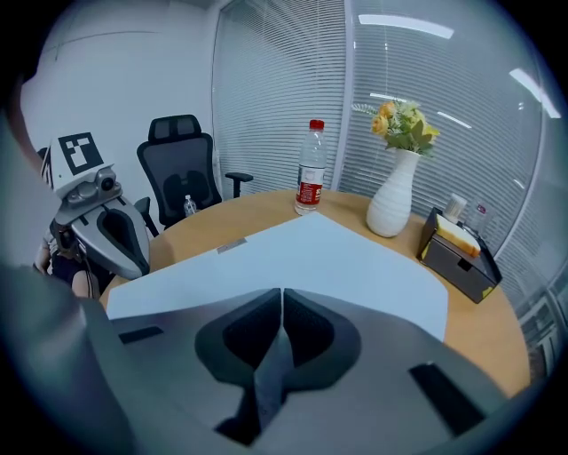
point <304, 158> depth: 283mm
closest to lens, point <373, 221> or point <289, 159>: Point <373, 221>
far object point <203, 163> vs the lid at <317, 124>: Point <203, 163>
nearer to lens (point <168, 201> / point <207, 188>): Point <168, 201>
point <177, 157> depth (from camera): 692mm
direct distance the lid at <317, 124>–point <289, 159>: 534mm
